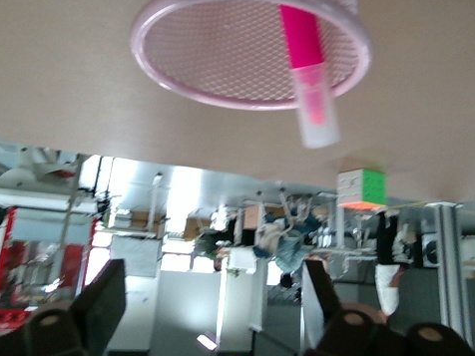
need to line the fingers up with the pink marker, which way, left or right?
right
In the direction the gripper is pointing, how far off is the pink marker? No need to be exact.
18 mm
